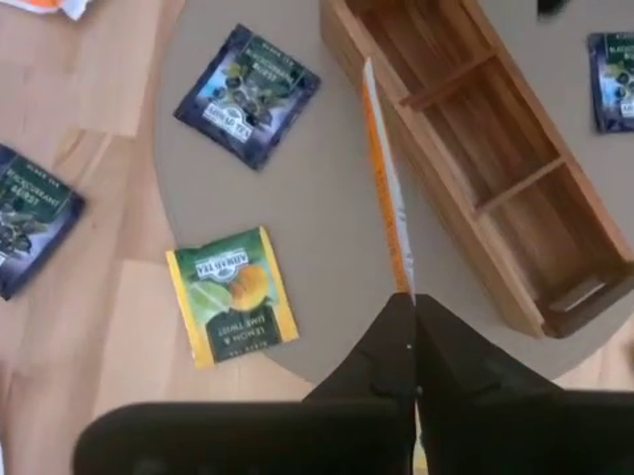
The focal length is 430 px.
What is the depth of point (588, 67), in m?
0.313
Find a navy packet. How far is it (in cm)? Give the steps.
Pixel: (245, 103)
Edge pixels: (217, 141), (281, 50)
Apparent size = sqrt((281 - 217)^2 + (141 - 50)^2) = 111 px
True size ≈ 7.4 cm
Depth = focal length * true size / apparent size = 430 * 7.4 / 111 = 28.7 cm
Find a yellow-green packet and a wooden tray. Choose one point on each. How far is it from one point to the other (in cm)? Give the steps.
Yellow-green packet: pixel (226, 275), depth ≈ 27.1 cm
Wooden tray: pixel (476, 137), depth ≈ 29.2 cm
Offset across the image ≈ 18.8 cm
Depth offset = 29.2 - 27.1 = 2.1 cm
Straight-line distance = sqrt(offset across the image^2 + depth offset^2) = sqrt(18.8^2 + 2.1^2) = 18.9 cm
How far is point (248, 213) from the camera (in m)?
0.280
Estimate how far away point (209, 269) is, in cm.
27.1
